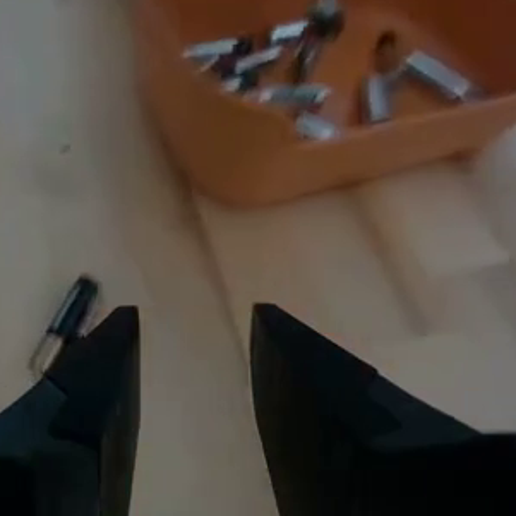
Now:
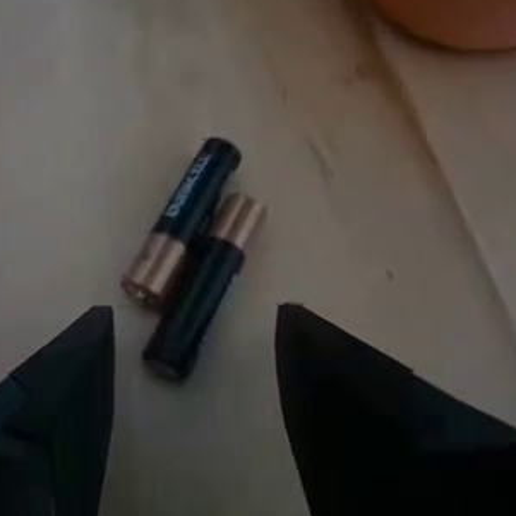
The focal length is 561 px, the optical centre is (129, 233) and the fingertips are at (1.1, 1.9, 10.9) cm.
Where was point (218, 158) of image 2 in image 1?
[83, 290]
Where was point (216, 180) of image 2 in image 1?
[82, 303]
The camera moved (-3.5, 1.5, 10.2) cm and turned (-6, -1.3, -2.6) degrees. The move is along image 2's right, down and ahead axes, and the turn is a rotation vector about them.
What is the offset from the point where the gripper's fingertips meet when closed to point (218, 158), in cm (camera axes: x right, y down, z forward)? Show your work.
Same point in image 1: (83, 290)
Lens distortion: small
With the camera's turn undone = (83, 290) rotated by (6, 1.3, 2.6) degrees = (95, 229)
Shift in x = 95 - 218 = -123 px
Pixels from centre = 95 - 129 = -34 px
Depth = (focal length × move right - pixels from centre × move ahead) / shift = (561 × (-3.5) - (-34) × 10.2) / (-123) = (-1963.5 - (-346.8)) / (-123) = -1616.7 / (-123) = 13.1 cm
Right of the camera = (x - centre x) × depth / focal length = (218 - 129) × 13.1 / 561 = 2.1 cm
Down from the camera = (y - centre y) × depth / focal length = (158 - 233) × 13.1 / 561 = -1.8 cm
From the fingertips = (right, down, depth) - fingertips = (2.1, -1.8, 13.1) - (1.1, 1.9, 10.9) = (1.0, -3.7, 2.2) cm
Would closing now pinch that exact spot? no
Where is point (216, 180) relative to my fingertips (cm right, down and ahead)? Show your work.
Same point in image 1: (82, 303)
Lens distortion: small
With the camera's turn undone = (82, 303) rotated by (6, 1.3, 2.6) degrees = (93, 242)
Shift in x = 93 - 216 = -123 px
Pixels from centre = 93 - 129 = -36 px
Depth = (focal length × move right - pixels from centre × move ahead) / shift = (561 × (-3.5) - (-36) × 10.2) / (-123) = (-1963.5 - (-367.2)) / (-123) = -1596.3 / (-123) = 13.0 cm
Right of the camera = (x - centre x) × depth / focal length = (216 - 129) × 13.0 / 561 = 2.0 cm
Down from the camera = (y - centre y) × depth / focal length = (180 - 233) × 13.0 / 561 = -1.2 cm
From the fingertips = (right, down, depth) - fingertips = (2.0, -1.2, 13.0) - (1.1, 1.9, 10.9) = (0.9, -3.1, 2.1) cm
Would closing now pinch that exact spot? no
